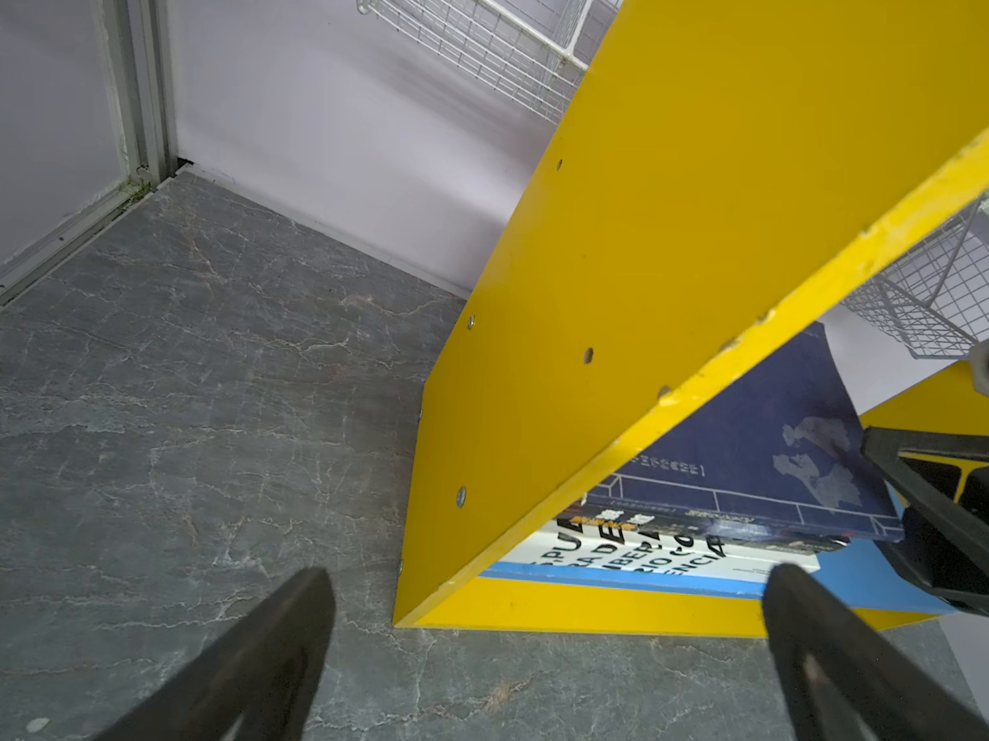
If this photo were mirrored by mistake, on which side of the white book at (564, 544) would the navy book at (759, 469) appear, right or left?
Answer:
Left
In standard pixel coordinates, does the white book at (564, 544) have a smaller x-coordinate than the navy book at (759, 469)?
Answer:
Yes
